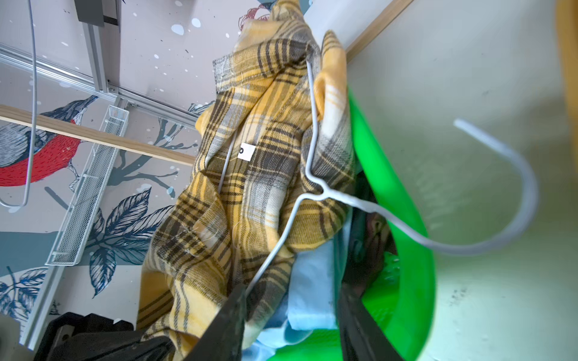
How far away along the pointing direction is the light blue shirt at x=312, y=281 from the gripper fingertips?
[A] 4.2 centimetres
[B] 2.7 centimetres
-> A
The light blue shirt at x=312, y=281 on the left side of the tool?
[A] Yes
[B] No
-> B
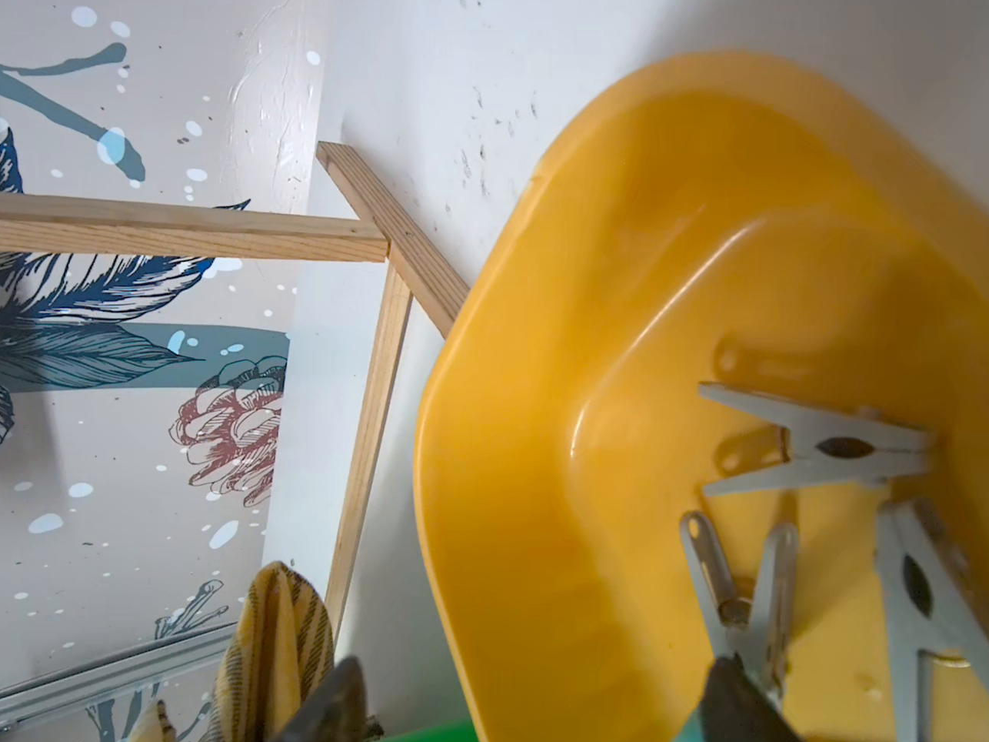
How far away along the pointing direction is the yellow plastic tub at x=508, y=450 from the gripper fingertips?
[A] 40.6 centimetres
[B] 19.8 centimetres
[C] 83.1 centimetres
[D] 9.7 centimetres
-> D
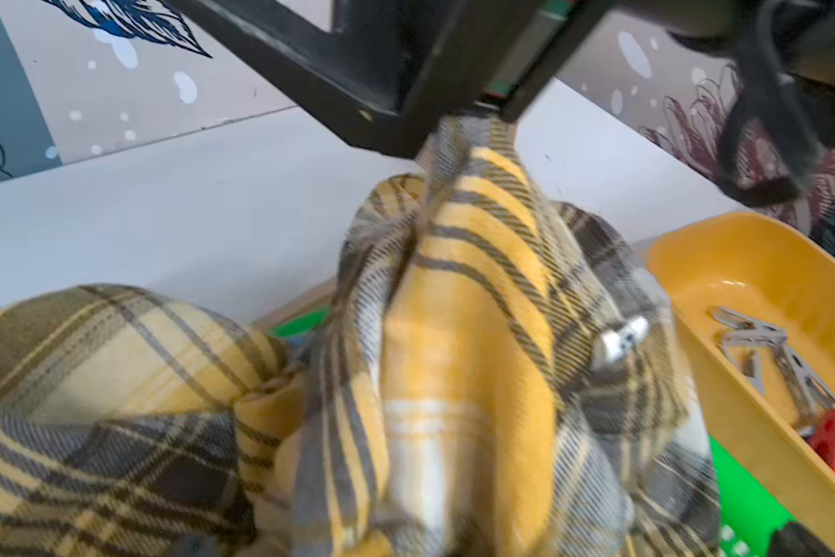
How far away along the pointing direction is the red clothespin at x=830, y=438 from the gripper fingertips?
[A] 12.2 centimetres
[B] 53.0 centimetres
[C] 19.9 centimetres
[D] 32.5 centimetres
-> C
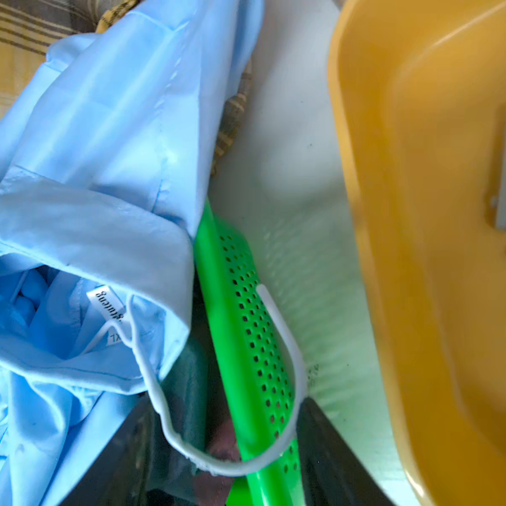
How far away along the pointing direction is the green basket at x=237, y=307 from the gripper fingertips?
[A] 2.8 centimetres
[B] 7.8 centimetres
[C] 4.7 centimetres
-> C
